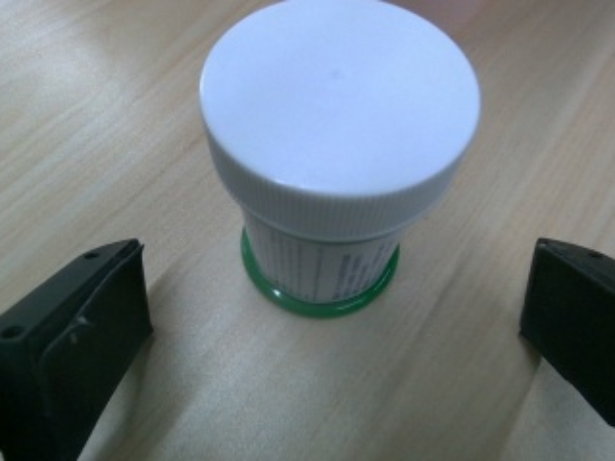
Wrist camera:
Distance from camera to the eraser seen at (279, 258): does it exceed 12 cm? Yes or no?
There isn't an eraser in this view.

